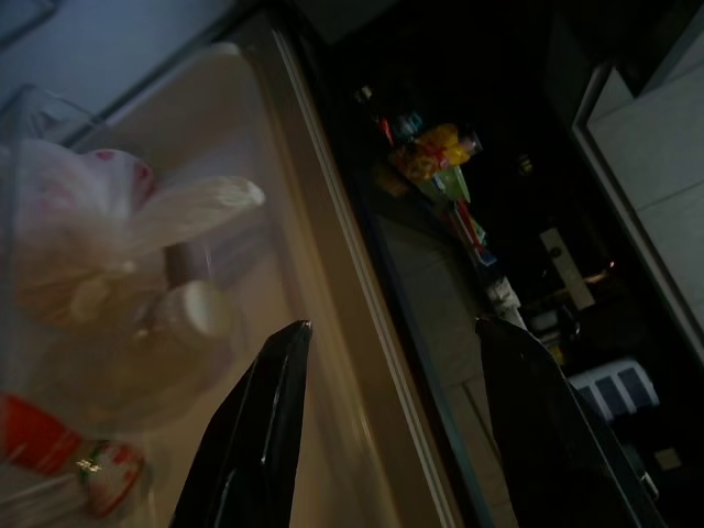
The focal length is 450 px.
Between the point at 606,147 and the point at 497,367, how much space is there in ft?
3.537

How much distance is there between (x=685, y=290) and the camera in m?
0.975

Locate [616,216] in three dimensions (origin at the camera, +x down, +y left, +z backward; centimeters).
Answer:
(-9.8, -60.9, -102.3)

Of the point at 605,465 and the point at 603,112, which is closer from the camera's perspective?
the point at 605,465

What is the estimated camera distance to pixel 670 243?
979mm

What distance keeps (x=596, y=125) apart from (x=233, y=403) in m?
1.119

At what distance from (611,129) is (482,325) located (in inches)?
42.41

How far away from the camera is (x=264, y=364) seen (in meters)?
0.086

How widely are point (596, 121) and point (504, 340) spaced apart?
3.539 feet

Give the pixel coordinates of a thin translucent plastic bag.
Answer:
(100, 253)

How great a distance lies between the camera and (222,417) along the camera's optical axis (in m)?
0.076

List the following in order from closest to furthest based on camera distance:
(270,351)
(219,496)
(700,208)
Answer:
(219,496) < (270,351) < (700,208)

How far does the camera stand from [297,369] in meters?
0.092

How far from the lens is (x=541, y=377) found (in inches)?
3.16

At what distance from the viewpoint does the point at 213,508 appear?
0.205 feet

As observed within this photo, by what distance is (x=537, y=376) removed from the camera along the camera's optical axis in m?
0.081

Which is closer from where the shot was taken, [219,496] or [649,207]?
[219,496]

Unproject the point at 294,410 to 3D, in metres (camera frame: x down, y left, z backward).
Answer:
(0.029, 0.011, -0.085)
